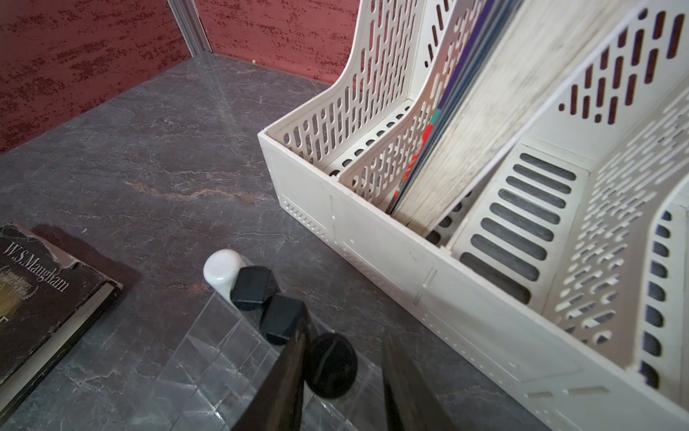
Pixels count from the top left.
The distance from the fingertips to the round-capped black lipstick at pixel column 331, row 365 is 0.011 meters.
